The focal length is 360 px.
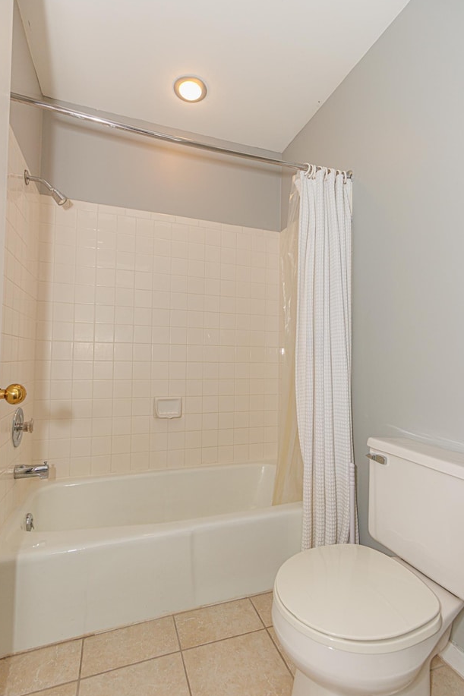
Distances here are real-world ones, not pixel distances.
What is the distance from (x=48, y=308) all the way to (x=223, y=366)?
105 centimetres

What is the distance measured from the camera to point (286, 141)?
2.31m

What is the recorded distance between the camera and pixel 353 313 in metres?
1.68

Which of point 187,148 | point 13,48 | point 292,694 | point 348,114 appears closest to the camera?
point 292,694

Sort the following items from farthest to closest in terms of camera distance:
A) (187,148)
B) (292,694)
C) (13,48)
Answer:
(187,148), (13,48), (292,694)

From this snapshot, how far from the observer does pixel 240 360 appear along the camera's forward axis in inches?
91.6

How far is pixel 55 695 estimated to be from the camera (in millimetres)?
1125

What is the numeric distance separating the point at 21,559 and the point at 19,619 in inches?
8.3

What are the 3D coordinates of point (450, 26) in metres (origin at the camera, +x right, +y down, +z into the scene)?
(0.75, -1.11, 1.21)

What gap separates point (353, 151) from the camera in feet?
5.55

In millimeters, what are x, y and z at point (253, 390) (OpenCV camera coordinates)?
(140, 277, 2352)

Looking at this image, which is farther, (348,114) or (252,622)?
(348,114)

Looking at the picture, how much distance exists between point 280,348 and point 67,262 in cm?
137

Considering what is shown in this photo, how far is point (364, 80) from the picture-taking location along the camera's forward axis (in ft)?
5.35

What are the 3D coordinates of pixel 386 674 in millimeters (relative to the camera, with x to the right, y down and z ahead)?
(355, 751, 836)

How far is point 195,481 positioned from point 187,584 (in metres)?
0.69

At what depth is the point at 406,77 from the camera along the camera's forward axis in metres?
1.39

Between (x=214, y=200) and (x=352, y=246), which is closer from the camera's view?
(x=352, y=246)

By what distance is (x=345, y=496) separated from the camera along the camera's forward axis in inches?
60.6

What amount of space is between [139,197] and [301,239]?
1081mm

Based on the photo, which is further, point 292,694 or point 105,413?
point 105,413

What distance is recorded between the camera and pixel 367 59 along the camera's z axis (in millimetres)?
1606

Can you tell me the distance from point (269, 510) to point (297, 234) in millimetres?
1283
